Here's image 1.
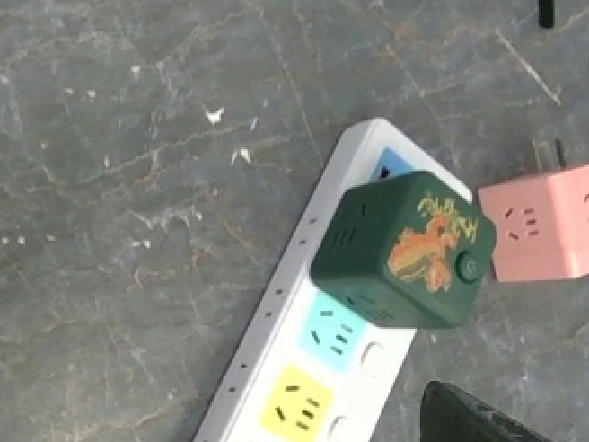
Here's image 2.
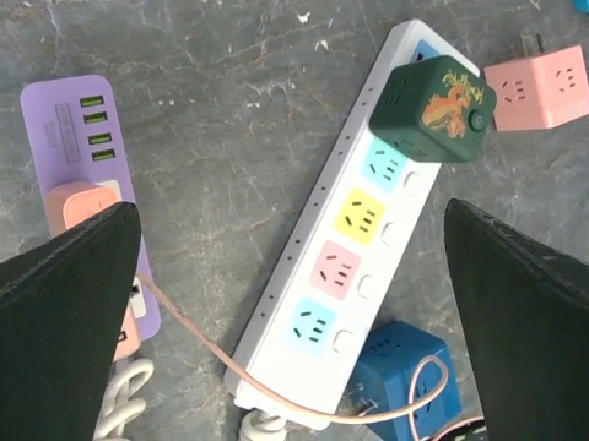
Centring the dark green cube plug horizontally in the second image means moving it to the left.
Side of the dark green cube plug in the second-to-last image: right.
